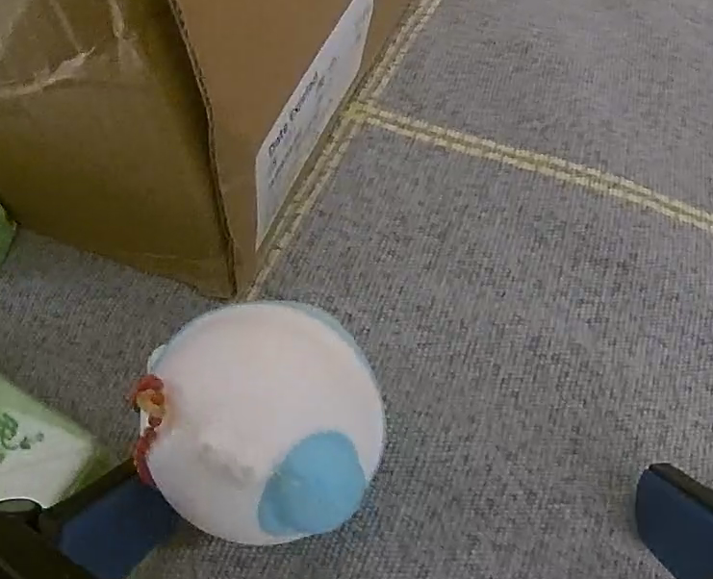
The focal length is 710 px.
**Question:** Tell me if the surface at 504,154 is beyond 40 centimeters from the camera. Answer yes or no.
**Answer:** no

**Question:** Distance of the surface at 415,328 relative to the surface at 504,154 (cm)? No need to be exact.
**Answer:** It's about 6 centimeters.

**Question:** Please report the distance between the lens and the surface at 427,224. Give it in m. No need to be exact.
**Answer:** About 0.19 meters.

